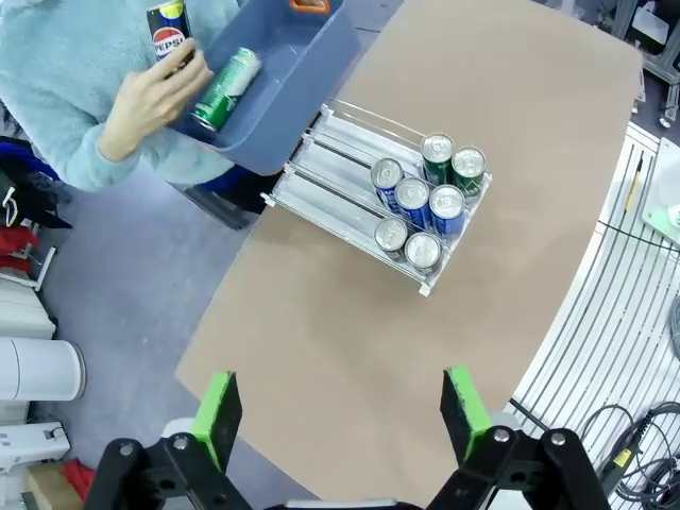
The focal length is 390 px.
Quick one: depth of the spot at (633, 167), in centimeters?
about 70.3 centimeters

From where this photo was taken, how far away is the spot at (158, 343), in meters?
about 1.824 meters

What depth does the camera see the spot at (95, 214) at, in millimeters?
about 2175 millimeters

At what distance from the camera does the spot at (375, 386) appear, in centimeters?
about 65.7 centimeters

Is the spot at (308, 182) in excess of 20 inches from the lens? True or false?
true

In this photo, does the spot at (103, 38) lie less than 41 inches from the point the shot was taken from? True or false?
true

